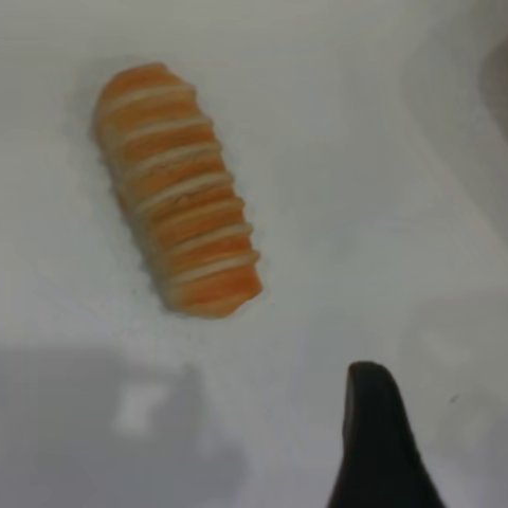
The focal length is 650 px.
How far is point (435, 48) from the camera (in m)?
0.402
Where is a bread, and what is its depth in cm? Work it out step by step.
Location: (175, 186)
Edges: (129, 69), (225, 316)
Size in pixels = sqrt((225 - 129)**2 + (316 - 69)**2) = 265 px
Real size ~ 12.0 cm
Distance from the camera = focal length * real size / size in pixels = 650 * 12.0 / 265 = 29.4 cm
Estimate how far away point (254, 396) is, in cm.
33.1
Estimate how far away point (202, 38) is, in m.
0.363
